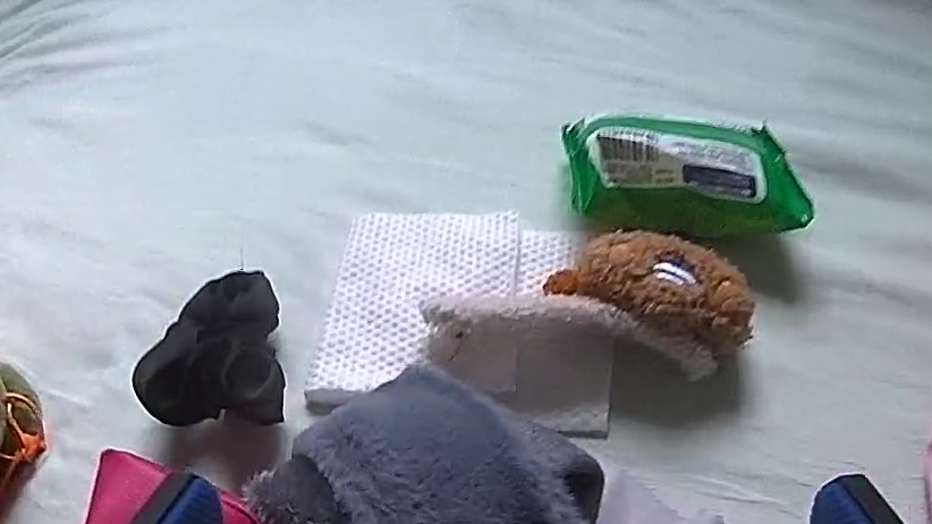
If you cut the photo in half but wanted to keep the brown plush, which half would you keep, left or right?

Right.

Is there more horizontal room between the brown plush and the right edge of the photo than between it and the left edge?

No.

